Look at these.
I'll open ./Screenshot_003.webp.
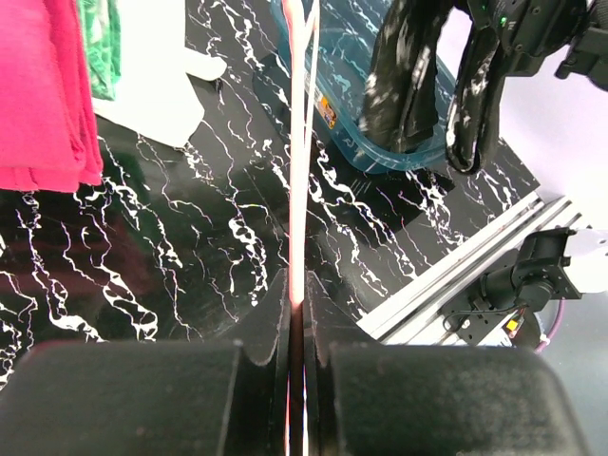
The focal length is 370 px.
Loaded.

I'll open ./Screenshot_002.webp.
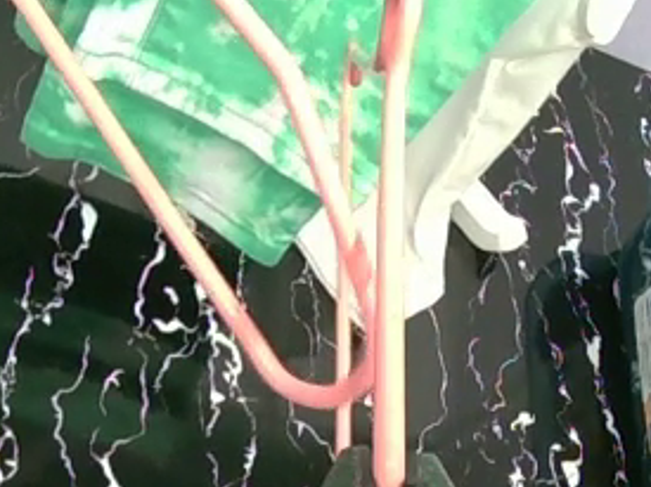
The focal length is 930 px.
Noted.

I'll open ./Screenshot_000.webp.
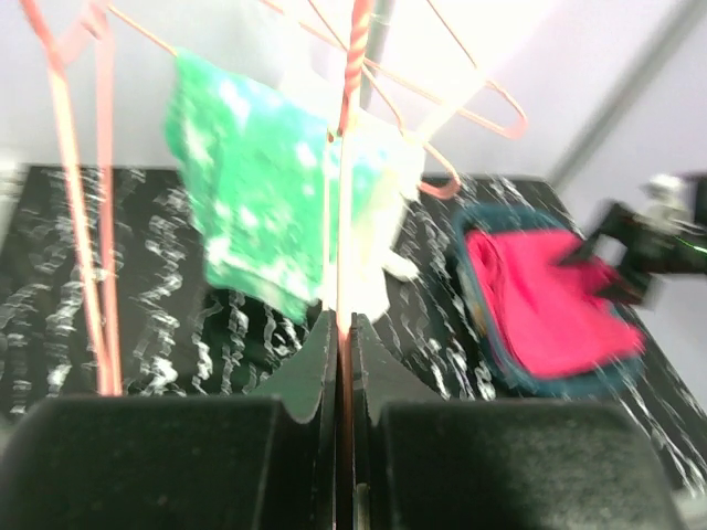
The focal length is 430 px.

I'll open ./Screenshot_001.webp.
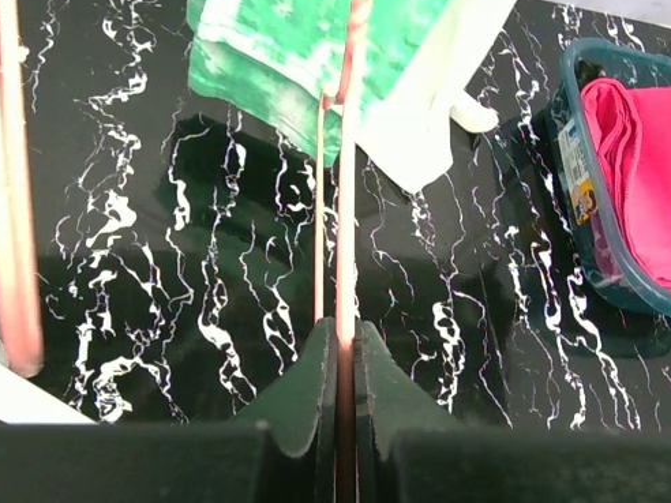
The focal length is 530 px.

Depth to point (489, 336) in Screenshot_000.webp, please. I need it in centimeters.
64.2 centimeters.
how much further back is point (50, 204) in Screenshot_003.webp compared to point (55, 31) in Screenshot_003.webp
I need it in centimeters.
21.3 centimeters.
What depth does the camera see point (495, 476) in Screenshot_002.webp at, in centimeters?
57.4 centimeters.
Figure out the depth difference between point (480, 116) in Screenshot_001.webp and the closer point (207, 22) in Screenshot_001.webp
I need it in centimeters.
24.1 centimeters.
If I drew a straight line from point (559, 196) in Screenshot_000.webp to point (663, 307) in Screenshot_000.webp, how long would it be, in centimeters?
35.5 centimeters.
